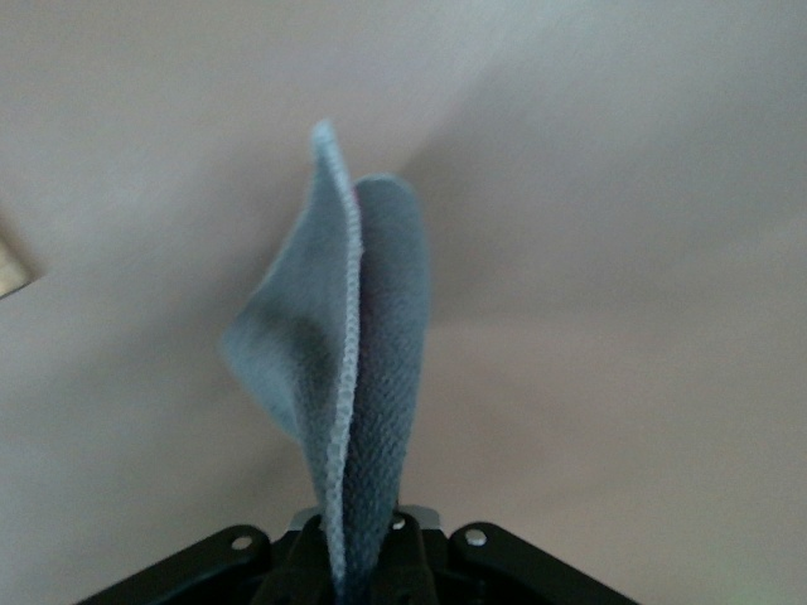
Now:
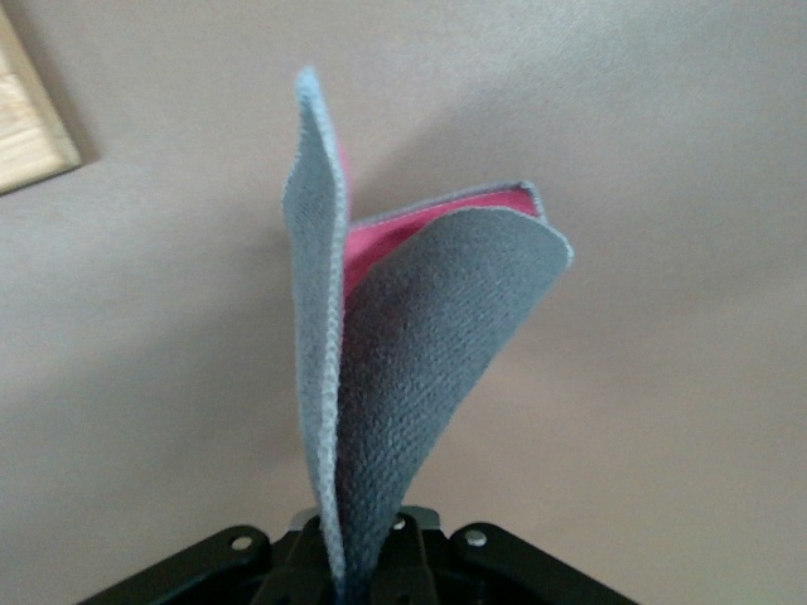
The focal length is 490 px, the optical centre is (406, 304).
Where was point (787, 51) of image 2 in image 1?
[662, 108]
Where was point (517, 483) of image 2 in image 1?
[464, 513]
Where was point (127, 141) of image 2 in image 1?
[62, 259]
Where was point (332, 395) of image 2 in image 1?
moved
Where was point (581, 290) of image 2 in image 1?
[495, 345]
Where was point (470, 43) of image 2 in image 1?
[350, 139]
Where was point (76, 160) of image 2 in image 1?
[22, 280]
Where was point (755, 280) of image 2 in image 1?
[666, 320]
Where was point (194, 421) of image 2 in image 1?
[167, 481]
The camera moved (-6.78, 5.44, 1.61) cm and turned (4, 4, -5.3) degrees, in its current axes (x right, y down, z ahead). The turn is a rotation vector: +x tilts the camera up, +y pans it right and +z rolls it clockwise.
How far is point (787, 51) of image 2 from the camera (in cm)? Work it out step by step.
Match in image 1: (662, 108)
Lens distortion: small
Corrected for the turn = (662, 108) rotated by (-4, -4, 5.3) degrees = (629, 174)
Parallax in x = 629 - 787 = -158 px
Pixels from centre = 629 - 406 = 223 px
Depth = (focal length × move right - pixels from centre × move ahead) / parallax = (490 × (-6.78) - 223 × 1.61) / (-158) = (-3322.2 - 359.03) / (-158) = -3681.23 / (-158) = 23.3 cm
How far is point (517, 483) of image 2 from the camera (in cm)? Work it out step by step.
Match in image 1: (464, 513)
Lens distortion: small
Corrected for the turn = (464, 513) rotated by (-4, -4, 5.3) degrees = (409, 557)
Parallax in x = 409 - 517 = -108 px
Pixels from centre = 409 - 406 = 3 px
Depth = (focal length × move right - pixels from centre × move ahead) / parallax = (490 × (-6.78) - 3 × 1.61) / (-108) = (-3322.2 - 4.83) / (-108) = -3327.03 / (-108) = 30.8 cm
